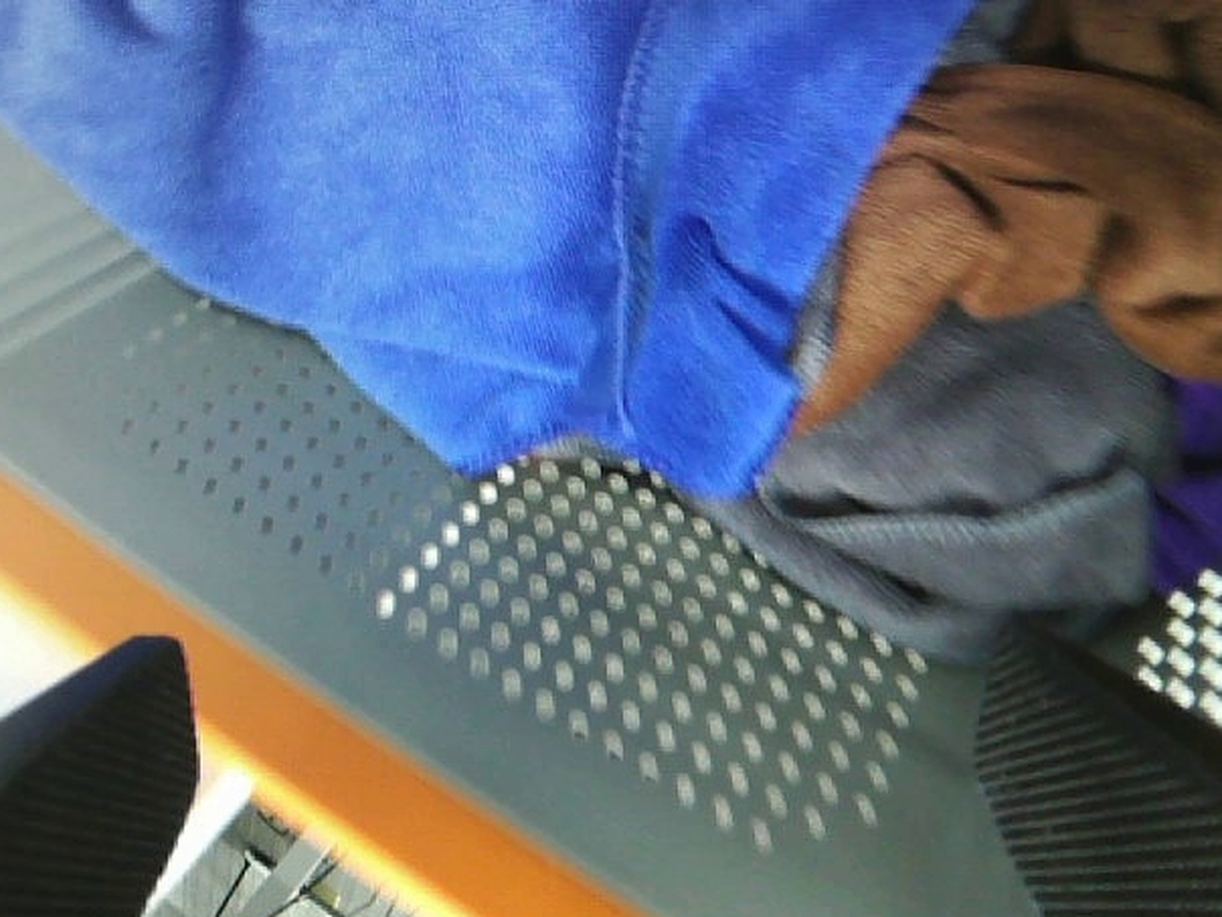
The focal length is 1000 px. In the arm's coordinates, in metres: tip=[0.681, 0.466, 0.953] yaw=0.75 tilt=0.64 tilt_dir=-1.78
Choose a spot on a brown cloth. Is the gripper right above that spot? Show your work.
Brown cloth: at (1036, 181)
Spot straight below the gripper: (959, 184)
Offset right in the image ≈ 0.015 m
Offset up in the image ≈ 0.003 m
Image right, in the arm's axes = (cos(yaw), sin(yaw)) = (cos(0.75), sin(0.75)) = (0.732, 0.682)
Image up, in the arm's axes = (-sin(yaw), cos(yaw)) = (-0.682, 0.732)
Move = offset right × image right + offset up × image up = 0.015 × (0.732, 0.682) + 0.003 × (-0.682, 0.732) = (0.009, 0.012) m
Goal = tip + move = (0.681, 0.466) + (0.009, 0.012) = (0.690, 0.478) m
Length of the move = √(0.009² + 0.012²) = 0.015 m
Lined up (within 0.02 m)? 0.015 < 0.02, so yes
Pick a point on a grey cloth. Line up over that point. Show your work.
Grey cloth: at (994, 486)
Spot straight below the gripper: (959, 184)
Offset right in the image ≈ 0.031 m
Offset up in the image ≈ -0.059 m
Image right, in the arm's axes = (cos(yaw), sin(yaw)) = (cos(0.75), sin(0.75)) = (0.732, 0.682)
Image up, in the arm's axes = (-sin(yaw), cos(yaw)) = (-0.682, 0.732)
Move = offset right × image right + offset up × image up = 0.031 × (0.732, 0.682) + (-0.059) × (-0.682, 0.732) = (0.063, -0.022) m
Goal = tip + move = (0.681, 0.466) + (0.063, -0.022) = (0.744, 0.444) m
Length of the move = √(0.063² + (-0.022)²) = 0.067 m
Lined up already (within 0.02 m)? 0.067 ≥ 0.02, so no
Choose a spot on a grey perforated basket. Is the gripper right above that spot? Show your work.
Grey perforated basket: at (632, 626)
Spot straight below the gripper: (959, 184)
Offset right in the image ≈ -0.042 m
Offset up in the image ≈ -0.122 m
Image right, in the arm's axes = (cos(yaw), sin(yaw)) = (cos(0.75), sin(0.75)) = (0.732, 0.682)
Image up, in the arm's axes = (-sin(yaw), cos(yaw)) = (-0.682, 0.732)
Move = offset right × image right + offset up × image up = -0.042 × (0.732, 0.682) + (-0.122) × (-0.682, 0.732) = (0.052, -0.118) m
Goal = tip + move = (0.681, 0.466) + (0.052, -0.118) = (0.733, 0.348) m
Length of the move = √(0.052² + (-0.118)²) = 0.129 m
Lined up (within 0.02 m)? 0.129 ≥ 0.02, so no
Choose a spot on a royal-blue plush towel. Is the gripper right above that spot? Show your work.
Royal-blue plush towel: at (490, 181)
Spot straight below the gripper: (959, 184)
Offset right in the image ≈ -0.111 m
Offset up in the image ≈ -0.018 m
Image right, in the arm's axes = (cos(yaw), sin(yaw)) = (cos(0.75), sin(0.75)) = (0.732, 0.682)
Image up, in the arm's axes = (-sin(yaw), cos(yaw)) = (-0.682, 0.732)
Move = offset right × image right + offset up × image up = -0.111 × (0.732, 0.682) + (-0.018) × (-0.682, 0.732) = (-0.069, -0.089) m
Goal = tip + move = (0.681, 0.466) + (-0.069, -0.089) = (0.612, 0.377) m
Length of the move = √((-0.069)² + (-0.089)²) = 0.113 m
Lined up (within 0.02 m)? 0.113 ≥ 0.02, so no
